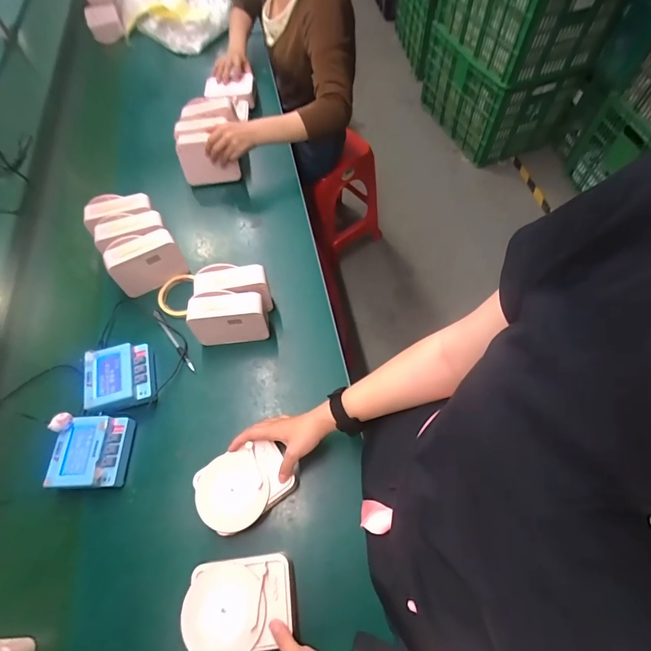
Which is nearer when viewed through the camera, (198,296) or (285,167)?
(198,296)

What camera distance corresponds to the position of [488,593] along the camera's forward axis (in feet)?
0.696

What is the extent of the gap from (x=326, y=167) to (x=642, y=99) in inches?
48.95

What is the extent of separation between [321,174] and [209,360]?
0.863 meters

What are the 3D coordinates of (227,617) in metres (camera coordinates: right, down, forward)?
(-0.122, 0.361, 0.455)

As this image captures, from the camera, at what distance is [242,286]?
0.634 meters

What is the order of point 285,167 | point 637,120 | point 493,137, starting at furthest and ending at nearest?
point 493,137 > point 637,120 > point 285,167

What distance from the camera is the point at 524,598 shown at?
0.628 feet

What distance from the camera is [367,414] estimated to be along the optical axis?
19.45 inches

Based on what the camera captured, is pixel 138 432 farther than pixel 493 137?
No

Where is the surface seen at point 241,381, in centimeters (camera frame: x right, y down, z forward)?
(-14.9, 9.8, 64.8)

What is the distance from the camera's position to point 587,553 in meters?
0.174

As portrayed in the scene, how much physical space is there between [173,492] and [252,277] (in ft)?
1.202

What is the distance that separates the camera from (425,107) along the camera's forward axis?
2.088 meters

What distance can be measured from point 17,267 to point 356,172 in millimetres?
1056

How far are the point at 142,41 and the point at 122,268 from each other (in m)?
0.994

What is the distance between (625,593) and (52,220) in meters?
1.129

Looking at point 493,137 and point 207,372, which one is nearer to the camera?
point 207,372

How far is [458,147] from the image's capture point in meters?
1.976

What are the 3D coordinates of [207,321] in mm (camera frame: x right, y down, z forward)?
(-196, -6, 607)

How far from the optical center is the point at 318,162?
4.009 feet

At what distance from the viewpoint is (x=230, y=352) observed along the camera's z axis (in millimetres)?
683

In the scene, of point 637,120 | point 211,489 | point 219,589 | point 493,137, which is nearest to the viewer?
point 219,589
